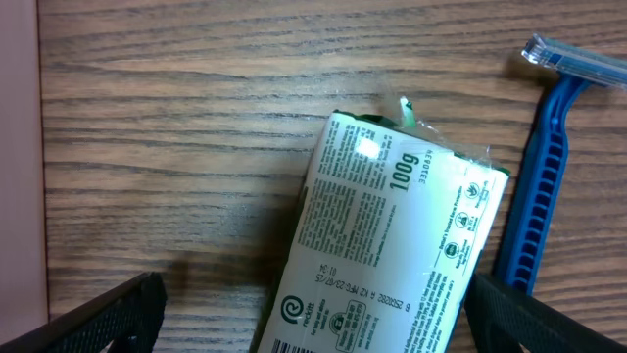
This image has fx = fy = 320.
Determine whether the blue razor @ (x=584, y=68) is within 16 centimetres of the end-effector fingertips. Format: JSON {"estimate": true}
